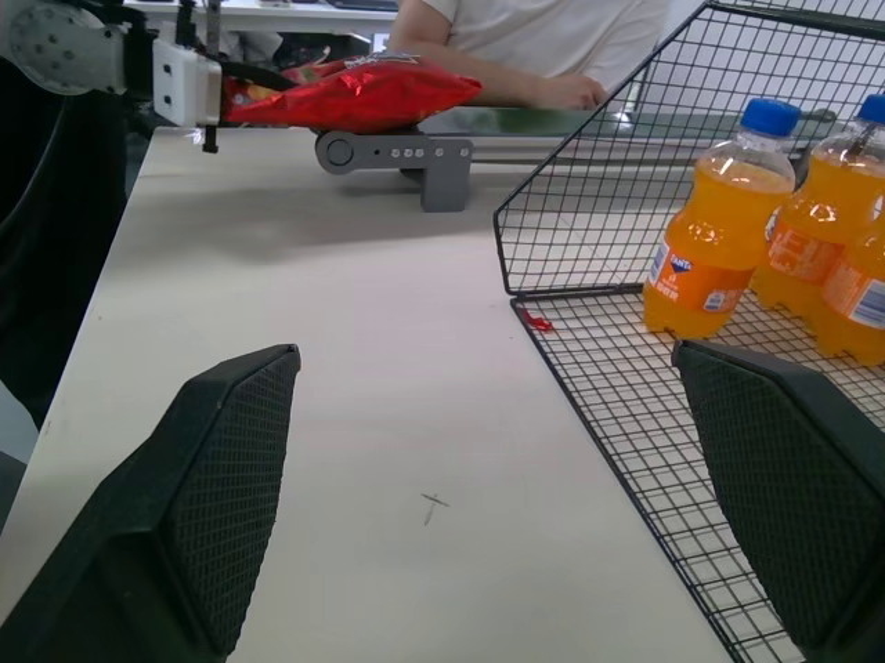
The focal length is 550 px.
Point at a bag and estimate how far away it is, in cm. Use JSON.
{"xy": [360, 97], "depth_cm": 44.5}
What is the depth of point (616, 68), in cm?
94.4
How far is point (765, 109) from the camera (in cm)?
32.7
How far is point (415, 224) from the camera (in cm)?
50.5
